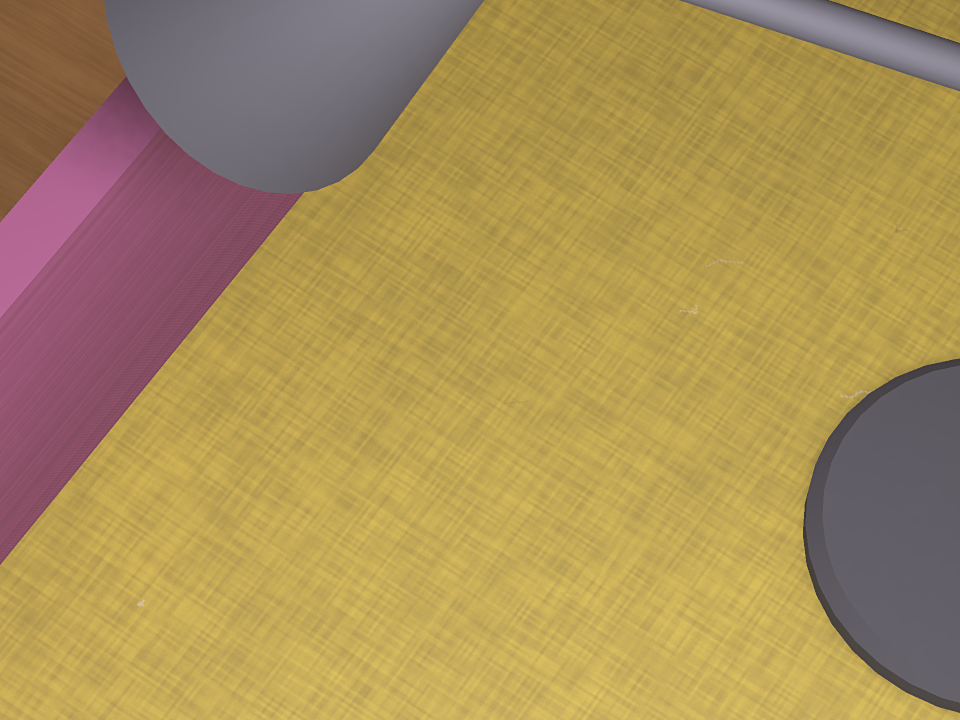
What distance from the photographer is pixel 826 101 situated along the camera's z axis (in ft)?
3.86

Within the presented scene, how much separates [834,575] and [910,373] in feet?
0.27

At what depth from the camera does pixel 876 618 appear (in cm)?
106.4

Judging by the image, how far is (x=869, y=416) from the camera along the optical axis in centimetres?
109.8

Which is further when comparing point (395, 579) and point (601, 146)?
point (601, 146)

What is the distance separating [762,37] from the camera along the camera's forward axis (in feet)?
3.90

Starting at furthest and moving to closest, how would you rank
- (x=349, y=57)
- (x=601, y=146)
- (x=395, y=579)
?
(x=601, y=146) → (x=395, y=579) → (x=349, y=57)

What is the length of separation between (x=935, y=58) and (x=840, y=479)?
266 millimetres

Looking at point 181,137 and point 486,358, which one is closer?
point 181,137

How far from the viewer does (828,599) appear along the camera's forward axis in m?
1.07

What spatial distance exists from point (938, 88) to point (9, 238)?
367 mm

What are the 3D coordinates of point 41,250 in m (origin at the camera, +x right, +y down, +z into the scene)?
(-0.131, -0.033, 0.985)

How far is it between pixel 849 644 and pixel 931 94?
0.22 m

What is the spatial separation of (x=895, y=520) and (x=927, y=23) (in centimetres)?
20.9

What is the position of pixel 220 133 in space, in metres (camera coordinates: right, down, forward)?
(-0.068, -0.060, 0.868)

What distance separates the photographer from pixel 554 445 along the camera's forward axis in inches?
43.71

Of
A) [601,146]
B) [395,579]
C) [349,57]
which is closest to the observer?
[349,57]

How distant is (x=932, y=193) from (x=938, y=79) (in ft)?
1.02

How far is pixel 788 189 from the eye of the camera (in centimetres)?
115.9

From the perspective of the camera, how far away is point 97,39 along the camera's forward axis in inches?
81.45

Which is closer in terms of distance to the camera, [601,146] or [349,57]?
[349,57]

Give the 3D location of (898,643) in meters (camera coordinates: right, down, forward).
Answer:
(0.135, 0.091, 1.060)

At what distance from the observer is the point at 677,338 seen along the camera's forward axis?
1.13 meters
